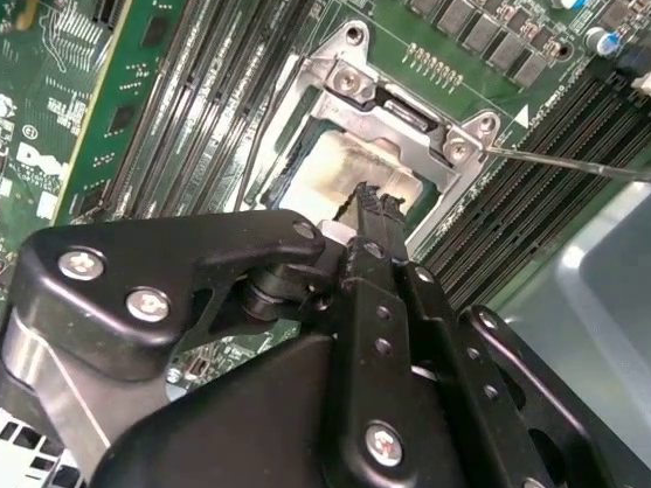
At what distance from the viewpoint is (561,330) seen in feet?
0.577

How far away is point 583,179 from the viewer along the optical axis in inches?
6.80

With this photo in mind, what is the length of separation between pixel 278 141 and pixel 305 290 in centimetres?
7.3

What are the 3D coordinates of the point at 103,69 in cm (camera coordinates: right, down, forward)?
(-5.9, -4.6, 12.3)

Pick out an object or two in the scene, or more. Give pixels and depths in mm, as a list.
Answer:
- thin locking lever [584, 165]: 167 mm
- cpu [337, 162]: 165 mm
- cover [400, 117]: 158 mm

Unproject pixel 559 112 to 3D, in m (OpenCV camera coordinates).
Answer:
(0.081, -0.046, 0.158)

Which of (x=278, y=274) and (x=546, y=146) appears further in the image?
(x=546, y=146)

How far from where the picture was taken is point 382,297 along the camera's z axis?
0.098 meters

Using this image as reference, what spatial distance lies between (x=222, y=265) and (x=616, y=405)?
0.133 meters

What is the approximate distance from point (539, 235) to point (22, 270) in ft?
0.582

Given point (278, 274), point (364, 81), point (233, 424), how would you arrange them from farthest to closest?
point (364, 81)
point (278, 274)
point (233, 424)

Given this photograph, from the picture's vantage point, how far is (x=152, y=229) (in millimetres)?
86

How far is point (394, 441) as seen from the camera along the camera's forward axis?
6.3 centimetres

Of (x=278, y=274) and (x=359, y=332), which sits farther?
(x=278, y=274)

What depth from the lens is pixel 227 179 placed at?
0.175 meters

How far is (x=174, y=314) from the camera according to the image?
0.071 metres

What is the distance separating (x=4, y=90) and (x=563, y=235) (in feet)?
0.707

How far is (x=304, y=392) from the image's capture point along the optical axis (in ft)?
0.240
